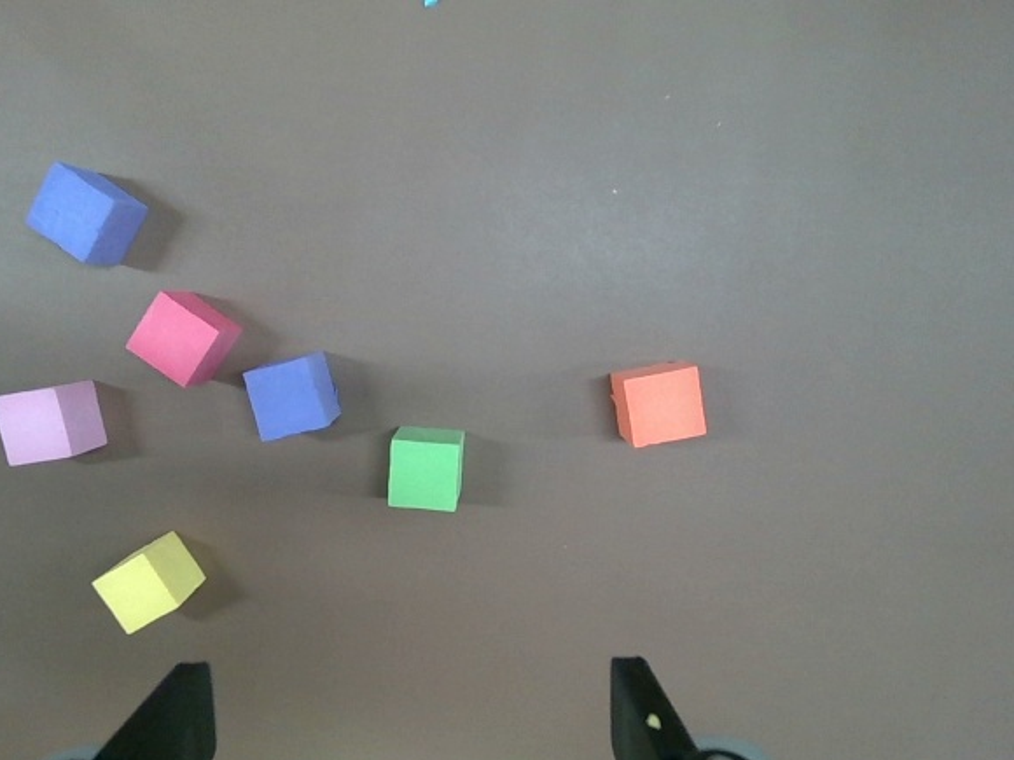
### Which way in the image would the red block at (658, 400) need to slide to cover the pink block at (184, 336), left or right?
Left

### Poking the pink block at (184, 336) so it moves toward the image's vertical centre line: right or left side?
Left

